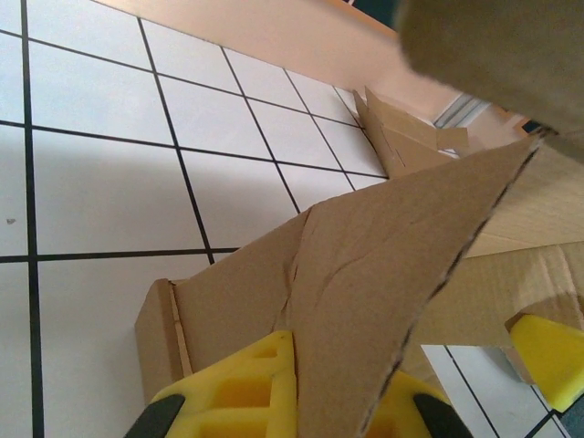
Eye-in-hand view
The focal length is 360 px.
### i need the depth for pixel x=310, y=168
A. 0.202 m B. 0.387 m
B

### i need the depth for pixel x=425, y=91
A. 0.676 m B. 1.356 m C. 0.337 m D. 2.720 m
A

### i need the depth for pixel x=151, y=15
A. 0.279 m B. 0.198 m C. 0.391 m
C

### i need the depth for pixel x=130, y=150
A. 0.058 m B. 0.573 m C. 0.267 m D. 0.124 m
C

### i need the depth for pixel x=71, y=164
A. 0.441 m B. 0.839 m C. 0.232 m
C

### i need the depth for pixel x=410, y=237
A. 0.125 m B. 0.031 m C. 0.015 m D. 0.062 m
D

